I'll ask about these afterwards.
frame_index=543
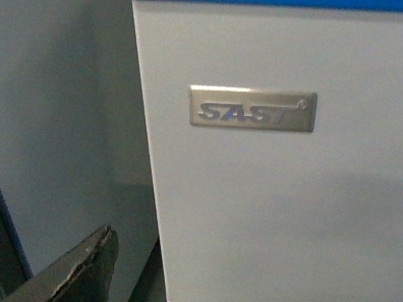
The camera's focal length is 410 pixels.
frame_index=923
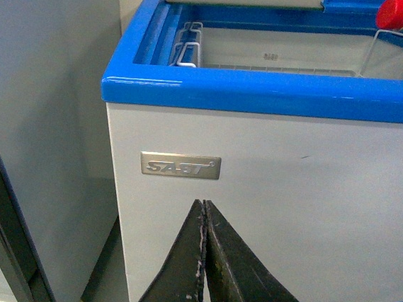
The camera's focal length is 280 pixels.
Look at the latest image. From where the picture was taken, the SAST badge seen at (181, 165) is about ten inches away.
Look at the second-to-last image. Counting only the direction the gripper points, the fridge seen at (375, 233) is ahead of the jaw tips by five inches.
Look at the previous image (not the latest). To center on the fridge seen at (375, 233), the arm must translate right.
